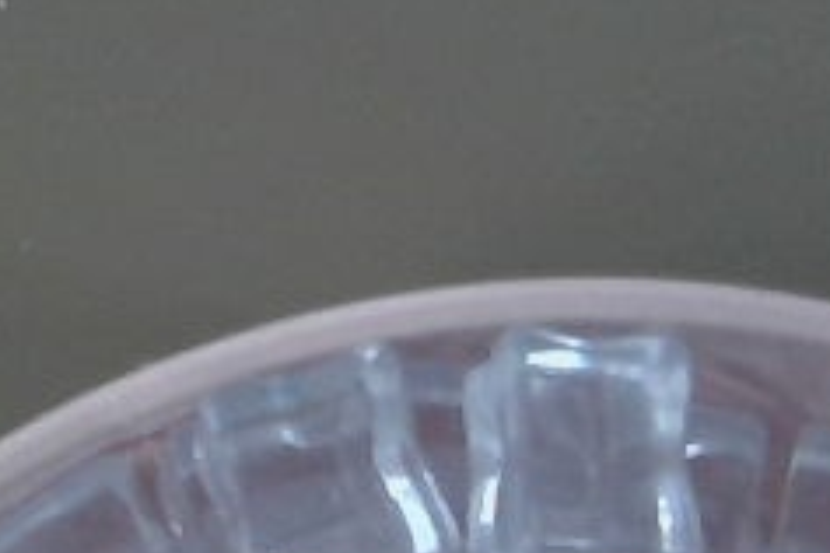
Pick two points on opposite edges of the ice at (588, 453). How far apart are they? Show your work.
Physical size ~ 2.3 cm
Edges: (471, 453), (681, 453)
Size in the image = 681 - 471 = 210 px
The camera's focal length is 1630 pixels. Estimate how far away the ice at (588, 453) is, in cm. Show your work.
Distance from the camera = focal length * physical size / size in the image = 1630 * 2.3 / 210 = 17.9 cm
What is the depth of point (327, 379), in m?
0.180
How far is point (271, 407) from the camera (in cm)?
18.1
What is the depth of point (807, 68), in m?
0.237
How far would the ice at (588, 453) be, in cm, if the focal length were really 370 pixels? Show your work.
Distance from the camera = focal length * physical size / size in the image = 370 * 2.3 / 210 = 4.1 cm
